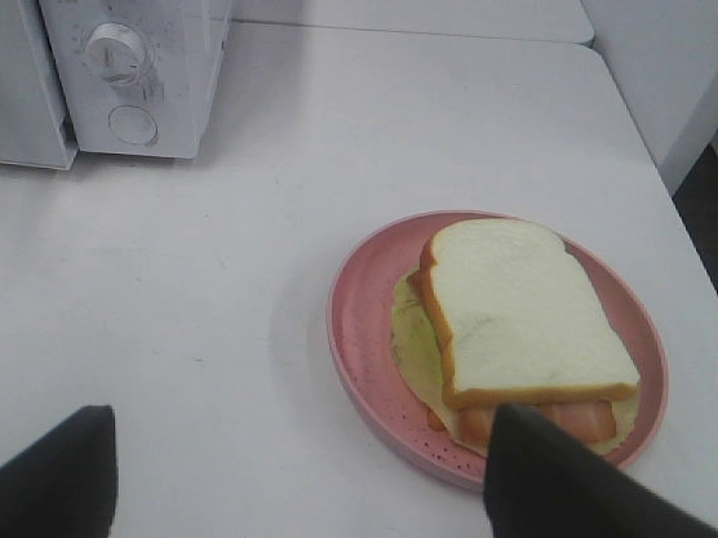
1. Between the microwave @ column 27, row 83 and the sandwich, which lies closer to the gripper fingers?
sandwich
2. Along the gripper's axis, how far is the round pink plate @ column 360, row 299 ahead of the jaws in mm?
306
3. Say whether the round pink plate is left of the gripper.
no
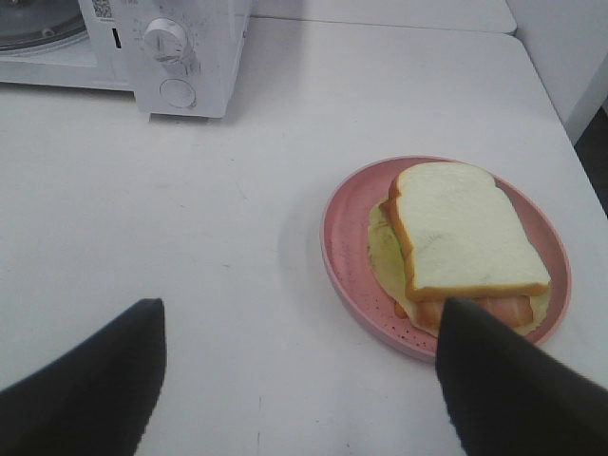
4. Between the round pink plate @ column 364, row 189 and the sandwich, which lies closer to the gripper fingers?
sandwich
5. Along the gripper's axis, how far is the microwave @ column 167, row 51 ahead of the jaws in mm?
360
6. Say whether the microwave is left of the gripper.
yes
